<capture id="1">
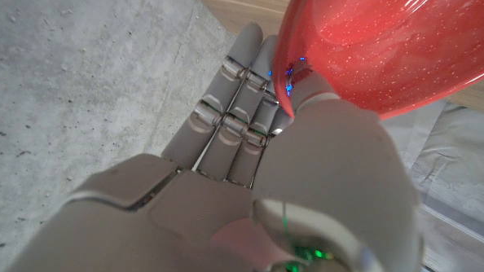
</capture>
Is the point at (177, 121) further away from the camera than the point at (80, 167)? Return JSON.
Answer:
{"estimate": true}
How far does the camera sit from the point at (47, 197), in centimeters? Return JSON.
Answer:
{"estimate_cm": 36.7}
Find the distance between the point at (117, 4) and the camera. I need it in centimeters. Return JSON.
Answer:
{"estimate_cm": 33.4}
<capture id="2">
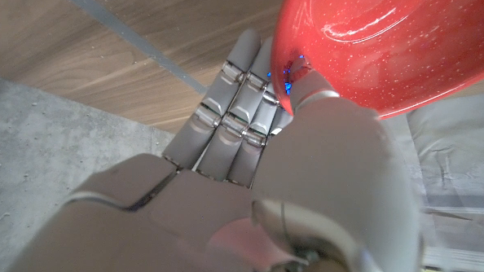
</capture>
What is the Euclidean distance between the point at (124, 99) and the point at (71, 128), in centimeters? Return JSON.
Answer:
{"estimate_cm": 9.9}
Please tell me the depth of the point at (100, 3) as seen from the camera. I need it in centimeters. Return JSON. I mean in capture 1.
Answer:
{"estimate_cm": 31.5}
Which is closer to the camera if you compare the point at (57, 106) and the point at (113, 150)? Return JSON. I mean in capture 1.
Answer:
{"estimate": "point at (57, 106)"}
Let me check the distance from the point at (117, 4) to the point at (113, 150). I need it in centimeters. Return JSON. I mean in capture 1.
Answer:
{"estimate_cm": 28.2}
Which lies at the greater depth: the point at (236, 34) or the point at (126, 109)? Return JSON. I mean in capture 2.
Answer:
{"estimate": "point at (126, 109)"}
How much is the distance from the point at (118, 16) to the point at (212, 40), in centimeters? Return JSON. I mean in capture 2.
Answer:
{"estimate_cm": 8.8}
